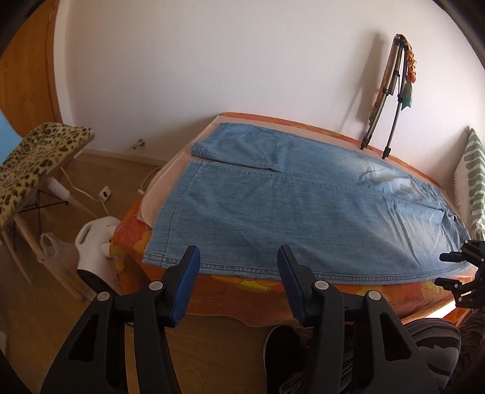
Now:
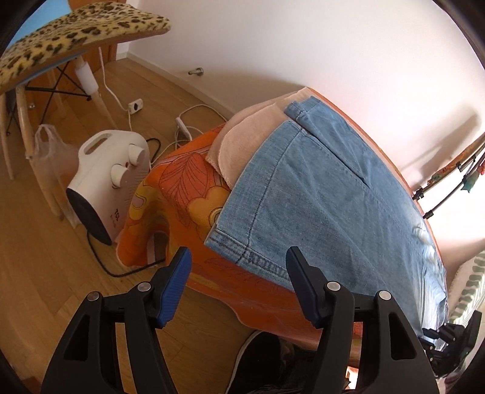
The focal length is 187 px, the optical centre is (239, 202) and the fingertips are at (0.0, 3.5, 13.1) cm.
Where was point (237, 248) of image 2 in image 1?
[157, 258]
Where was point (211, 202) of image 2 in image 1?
[144, 240]
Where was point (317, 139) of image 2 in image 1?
[218, 161]
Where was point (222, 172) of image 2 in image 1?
[145, 221]
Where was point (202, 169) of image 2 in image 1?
[136, 224]
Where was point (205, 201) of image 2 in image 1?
[141, 241]
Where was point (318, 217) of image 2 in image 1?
[209, 221]
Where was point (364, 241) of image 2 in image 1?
[272, 218]
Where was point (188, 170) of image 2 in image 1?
[129, 228]
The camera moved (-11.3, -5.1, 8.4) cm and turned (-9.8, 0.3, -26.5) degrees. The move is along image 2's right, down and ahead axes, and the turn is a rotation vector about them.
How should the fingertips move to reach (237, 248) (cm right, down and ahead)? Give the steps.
Match in image 1: (157, 258)
Lens distortion: too large to triangulate
Depth by eye ~ 13.3 cm
Right of the camera = (x - centre x) * depth / focal length = (237 - 239) * 13.3 / 187 = -0.1 cm
Down from the camera = (y - centre y) * depth / focal length = (248 - 202) * 13.3 / 187 = 3.3 cm
From the fingertips = (right, down, depth) - fingertips = (-0.1, 3.3, 13.3) - (0.0, 3.5, 13.1) = (-0.1, -0.2, 0.2) cm
If I closed now, would that point be between the fingertips? yes
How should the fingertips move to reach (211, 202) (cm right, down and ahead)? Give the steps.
Match in image 1: (144, 240)
Lens distortion: too large to triangulate
Depth by eye ~ 15.3 cm
Right of the camera = (x - centre x) * depth / focal length = (211 - 239) * 15.3 / 187 = -2.3 cm
Down from the camera = (y - centre y) * depth / focal length = (202 - 202) * 15.3 / 187 = 0.0 cm
From the fingertips = (right, down, depth) - fingertips = (-2.3, 0.0, 15.3) - (0.0, 3.5, 13.1) = (-2.3, -3.5, 2.2) cm
If I closed now, would that point be between the fingertips? no
